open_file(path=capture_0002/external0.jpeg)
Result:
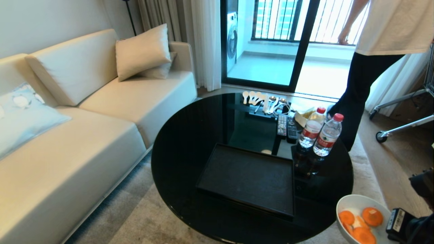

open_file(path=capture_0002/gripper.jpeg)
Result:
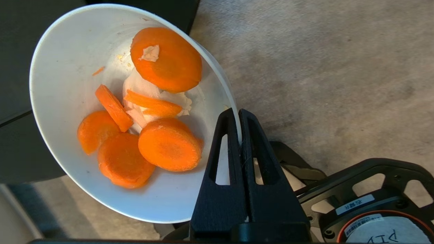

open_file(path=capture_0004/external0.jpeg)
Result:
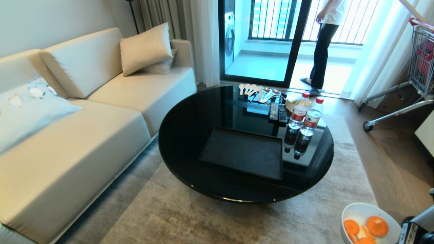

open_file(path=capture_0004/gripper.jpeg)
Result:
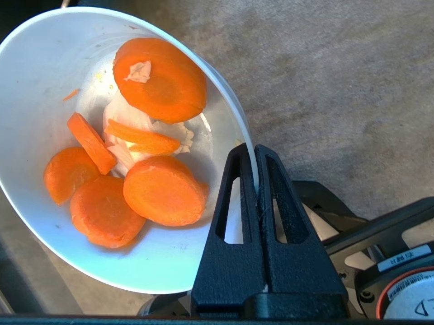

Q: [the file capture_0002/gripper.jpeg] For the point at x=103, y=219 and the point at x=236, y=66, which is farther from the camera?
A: The point at x=103, y=219.
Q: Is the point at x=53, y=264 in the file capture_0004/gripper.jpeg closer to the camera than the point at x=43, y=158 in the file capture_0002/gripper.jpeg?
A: No.
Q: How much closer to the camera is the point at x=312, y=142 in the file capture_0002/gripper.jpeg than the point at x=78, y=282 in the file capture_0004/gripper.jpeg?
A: 37.4 cm.
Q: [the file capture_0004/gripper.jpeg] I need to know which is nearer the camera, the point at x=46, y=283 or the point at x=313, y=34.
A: The point at x=313, y=34.
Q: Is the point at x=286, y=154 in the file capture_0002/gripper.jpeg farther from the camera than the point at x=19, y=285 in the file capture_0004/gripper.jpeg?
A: No.
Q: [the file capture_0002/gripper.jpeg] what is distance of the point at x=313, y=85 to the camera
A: 69.7 cm.
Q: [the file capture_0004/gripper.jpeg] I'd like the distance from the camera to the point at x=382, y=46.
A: 61.7 cm.
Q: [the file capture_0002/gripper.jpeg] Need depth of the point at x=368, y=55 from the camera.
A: 64.3 cm.
